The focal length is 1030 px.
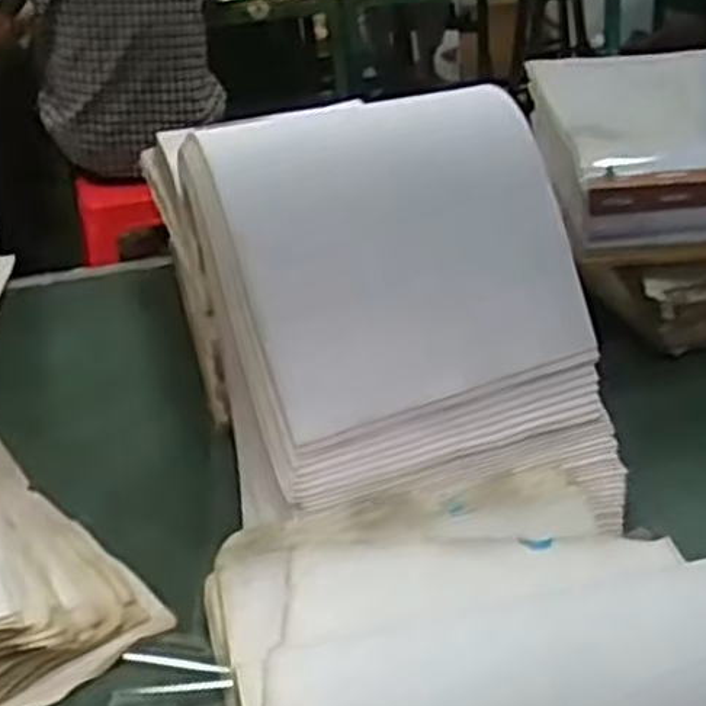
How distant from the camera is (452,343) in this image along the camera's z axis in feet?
2.53

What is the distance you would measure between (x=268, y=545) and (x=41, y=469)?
264 mm

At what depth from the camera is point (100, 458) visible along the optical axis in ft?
2.80

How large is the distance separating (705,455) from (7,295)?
0.75 metres

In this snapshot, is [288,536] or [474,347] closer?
[288,536]

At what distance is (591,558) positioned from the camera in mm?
648

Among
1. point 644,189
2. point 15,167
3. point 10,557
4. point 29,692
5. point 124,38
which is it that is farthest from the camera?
point 15,167

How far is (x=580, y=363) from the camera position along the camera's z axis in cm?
76.6

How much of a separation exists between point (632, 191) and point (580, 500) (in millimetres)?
319

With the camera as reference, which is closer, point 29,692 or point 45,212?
point 29,692

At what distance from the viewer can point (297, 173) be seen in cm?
77.9

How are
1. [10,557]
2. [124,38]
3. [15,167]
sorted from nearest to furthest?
[10,557] → [124,38] → [15,167]

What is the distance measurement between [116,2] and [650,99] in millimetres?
1435

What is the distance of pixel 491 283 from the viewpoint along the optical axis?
76.2 cm

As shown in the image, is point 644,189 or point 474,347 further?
point 644,189

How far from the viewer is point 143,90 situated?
86.89 inches

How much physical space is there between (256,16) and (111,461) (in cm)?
184.5

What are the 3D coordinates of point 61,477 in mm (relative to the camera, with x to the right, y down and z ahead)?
(-234, 99, 843)

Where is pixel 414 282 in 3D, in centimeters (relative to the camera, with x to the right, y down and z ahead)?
(4.7, -5.3, 77.0)

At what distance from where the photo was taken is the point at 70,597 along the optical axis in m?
0.68

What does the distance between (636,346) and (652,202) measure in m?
0.13

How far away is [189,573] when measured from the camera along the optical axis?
28.45 inches

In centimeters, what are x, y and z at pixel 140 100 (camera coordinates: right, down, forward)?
(-45.8, -54.3, 221.8)
